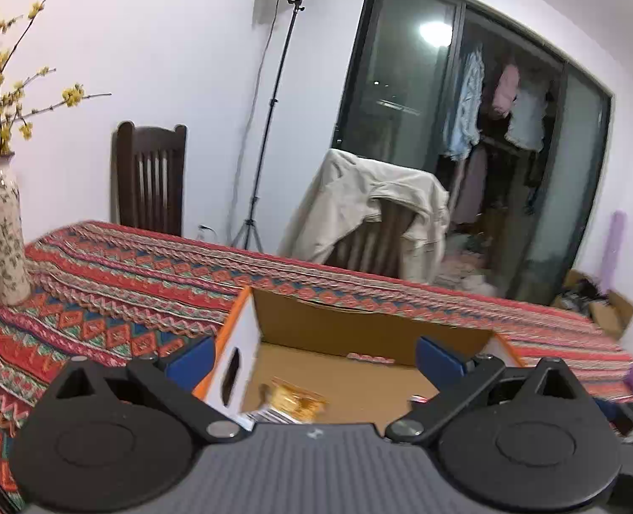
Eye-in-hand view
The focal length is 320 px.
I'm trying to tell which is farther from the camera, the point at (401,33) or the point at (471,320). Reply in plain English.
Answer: Given the point at (401,33) and the point at (471,320), the farther one from the lens is the point at (401,33).
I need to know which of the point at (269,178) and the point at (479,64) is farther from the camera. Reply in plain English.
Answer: Comparing the point at (479,64) and the point at (269,178), the more distant object is the point at (479,64).
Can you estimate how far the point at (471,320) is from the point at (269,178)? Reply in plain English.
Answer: The actual distance between the point at (269,178) and the point at (471,320) is close to 1.45 m.
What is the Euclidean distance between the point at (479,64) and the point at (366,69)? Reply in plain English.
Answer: The point at (479,64) and the point at (366,69) are 1.23 m apart.
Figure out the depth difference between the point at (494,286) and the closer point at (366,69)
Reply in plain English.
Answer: The front-to-back separation from the point at (366,69) back to the point at (494,286) is 1.12 m.
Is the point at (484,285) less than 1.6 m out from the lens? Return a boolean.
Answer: false
